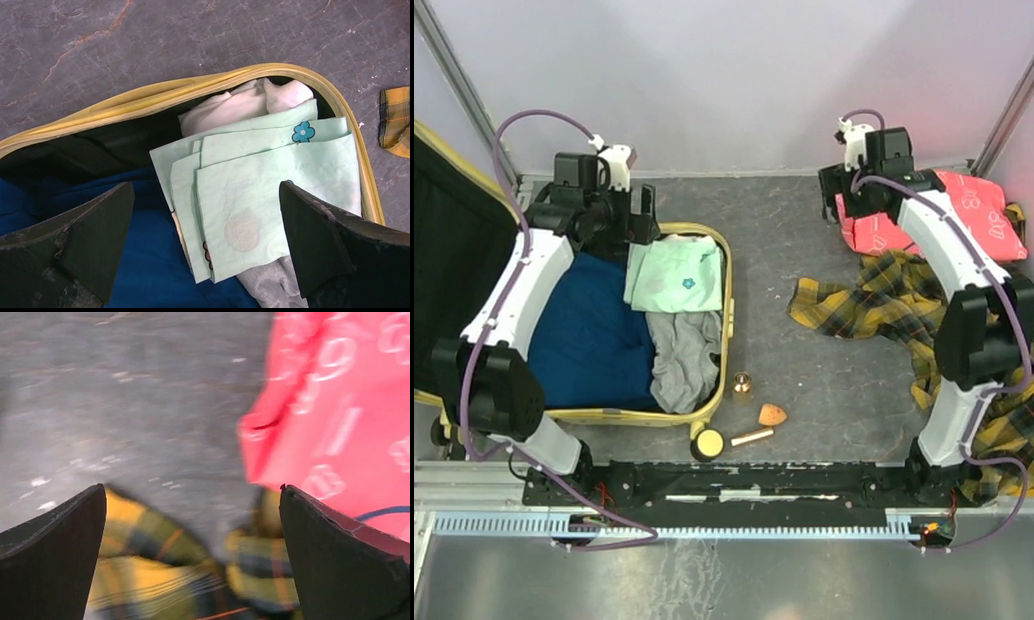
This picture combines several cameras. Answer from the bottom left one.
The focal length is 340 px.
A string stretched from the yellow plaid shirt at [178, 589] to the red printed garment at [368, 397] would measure 22.5 cm.
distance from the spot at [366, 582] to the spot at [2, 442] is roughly 33.4 cm
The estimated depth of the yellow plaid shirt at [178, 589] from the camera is 30.2 cm.
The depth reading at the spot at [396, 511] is 29.1 cm.
